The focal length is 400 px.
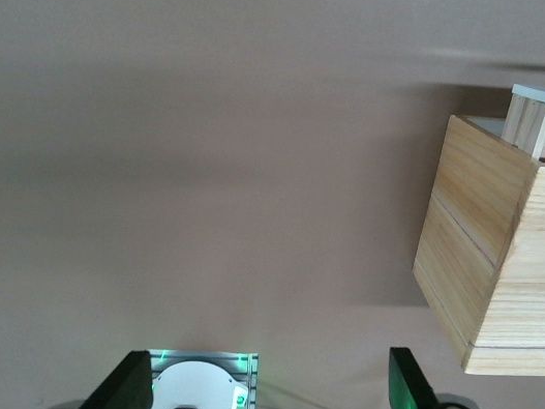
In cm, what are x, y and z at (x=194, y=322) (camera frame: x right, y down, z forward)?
(-12.9, 19.7, 67.8)

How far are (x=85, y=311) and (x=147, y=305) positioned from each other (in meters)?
0.102

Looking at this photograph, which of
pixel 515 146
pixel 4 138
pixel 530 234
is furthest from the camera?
pixel 4 138

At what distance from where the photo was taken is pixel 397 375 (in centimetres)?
13.1

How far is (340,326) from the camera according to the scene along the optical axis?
0.680 metres

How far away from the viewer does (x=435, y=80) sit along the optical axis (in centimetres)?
50.3

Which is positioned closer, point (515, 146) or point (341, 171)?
point (515, 146)

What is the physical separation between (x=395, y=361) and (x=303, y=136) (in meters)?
0.427

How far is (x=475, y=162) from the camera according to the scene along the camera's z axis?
0.449m

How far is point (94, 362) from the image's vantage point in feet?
2.360

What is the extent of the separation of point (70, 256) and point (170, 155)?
0.231 meters

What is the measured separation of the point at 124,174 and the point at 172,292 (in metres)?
0.206

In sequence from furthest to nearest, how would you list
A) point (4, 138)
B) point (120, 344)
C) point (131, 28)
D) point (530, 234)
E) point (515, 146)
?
point (120, 344) > point (4, 138) > point (131, 28) > point (515, 146) > point (530, 234)

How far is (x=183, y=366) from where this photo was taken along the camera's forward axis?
2.341 feet

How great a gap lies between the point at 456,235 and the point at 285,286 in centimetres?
28.0

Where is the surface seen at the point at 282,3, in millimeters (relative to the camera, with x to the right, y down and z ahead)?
(12, -235, 467)

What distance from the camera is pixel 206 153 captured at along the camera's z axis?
0.550m

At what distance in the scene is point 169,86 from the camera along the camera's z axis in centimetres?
51.1

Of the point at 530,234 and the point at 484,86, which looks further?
the point at 484,86

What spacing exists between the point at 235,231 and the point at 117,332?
0.284 m

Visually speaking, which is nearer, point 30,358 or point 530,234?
point 530,234

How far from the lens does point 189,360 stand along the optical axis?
2.351 feet

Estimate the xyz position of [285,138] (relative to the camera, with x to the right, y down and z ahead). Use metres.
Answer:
(0.019, -0.089, 0.539)
